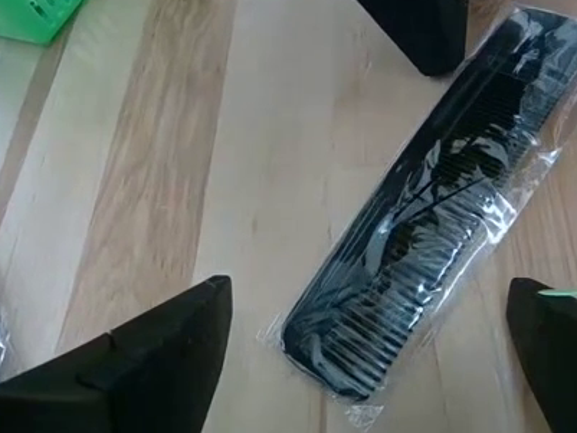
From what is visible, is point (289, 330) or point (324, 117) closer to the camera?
point (289, 330)

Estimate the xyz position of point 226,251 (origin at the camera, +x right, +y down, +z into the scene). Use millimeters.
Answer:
(-18, 11, 145)

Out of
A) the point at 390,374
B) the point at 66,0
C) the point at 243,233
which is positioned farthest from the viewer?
the point at 66,0

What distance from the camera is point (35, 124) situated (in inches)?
8.34

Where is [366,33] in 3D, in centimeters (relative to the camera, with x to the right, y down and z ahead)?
(2.8, -6.5, 16.3)

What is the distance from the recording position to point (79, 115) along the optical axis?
20.3 cm

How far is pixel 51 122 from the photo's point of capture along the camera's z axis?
0.208 metres

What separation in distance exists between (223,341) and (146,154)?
0.098 metres

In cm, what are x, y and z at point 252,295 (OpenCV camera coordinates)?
(-1.0, 2.3, 13.5)

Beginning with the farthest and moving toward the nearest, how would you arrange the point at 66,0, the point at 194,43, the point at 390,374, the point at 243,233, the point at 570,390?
the point at 66,0 → the point at 194,43 → the point at 243,233 → the point at 390,374 → the point at 570,390

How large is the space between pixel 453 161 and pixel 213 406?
93mm

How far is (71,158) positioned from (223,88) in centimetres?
6.8

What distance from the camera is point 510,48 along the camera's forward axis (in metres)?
0.139

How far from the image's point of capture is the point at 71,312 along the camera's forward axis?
6.20 inches

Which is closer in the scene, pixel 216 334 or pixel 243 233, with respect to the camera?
pixel 216 334

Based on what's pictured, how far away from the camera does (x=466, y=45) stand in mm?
145

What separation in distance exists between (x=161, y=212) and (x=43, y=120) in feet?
0.291

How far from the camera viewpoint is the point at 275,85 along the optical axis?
0.554 feet

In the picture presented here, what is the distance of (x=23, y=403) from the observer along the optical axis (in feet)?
0.154

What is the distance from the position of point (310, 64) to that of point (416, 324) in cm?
10.0

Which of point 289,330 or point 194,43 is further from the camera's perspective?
point 194,43

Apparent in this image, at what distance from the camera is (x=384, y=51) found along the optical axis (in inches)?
6.18

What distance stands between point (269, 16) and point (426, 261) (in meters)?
0.121
